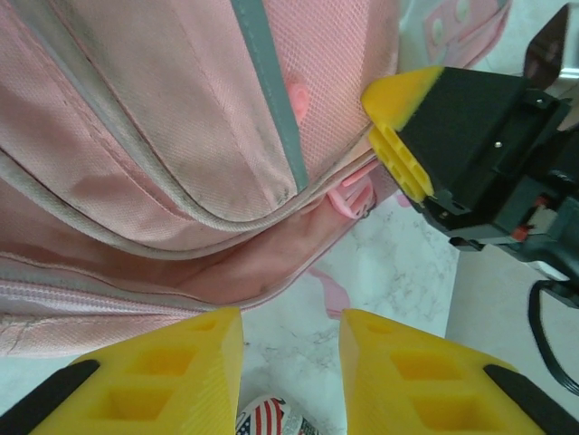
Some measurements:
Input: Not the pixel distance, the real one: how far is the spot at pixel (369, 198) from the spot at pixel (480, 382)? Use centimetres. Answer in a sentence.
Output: The distance of the spot at pixel (369, 198) from the spot at pixel (480, 382) is about 19.8 cm.
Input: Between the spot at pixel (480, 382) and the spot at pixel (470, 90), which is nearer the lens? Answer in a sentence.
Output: In this photo, of the spot at pixel (470, 90) and the spot at pixel (480, 382), the one closer to the camera is the spot at pixel (480, 382).
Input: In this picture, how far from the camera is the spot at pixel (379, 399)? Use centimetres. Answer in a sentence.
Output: The image puts the spot at pixel (379, 399) at a depth of 6.1 cm.
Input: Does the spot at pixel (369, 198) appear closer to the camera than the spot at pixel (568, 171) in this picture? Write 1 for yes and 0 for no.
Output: 0
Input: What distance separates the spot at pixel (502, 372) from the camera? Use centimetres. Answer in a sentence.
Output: Along the camera's viewing axis, the spot at pixel (502, 372) is 6.1 cm out.
